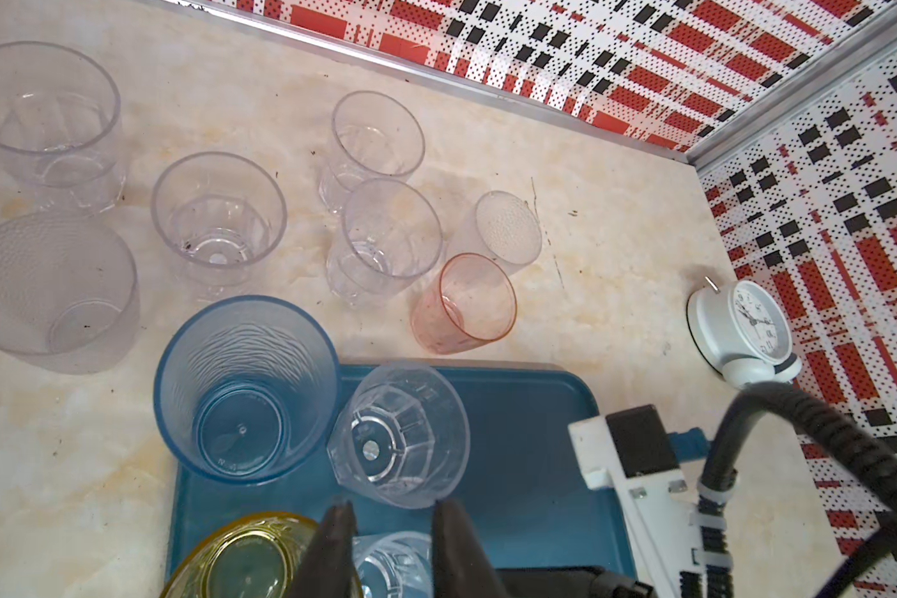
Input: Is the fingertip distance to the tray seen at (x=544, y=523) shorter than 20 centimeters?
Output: no
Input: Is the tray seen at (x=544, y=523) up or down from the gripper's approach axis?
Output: down
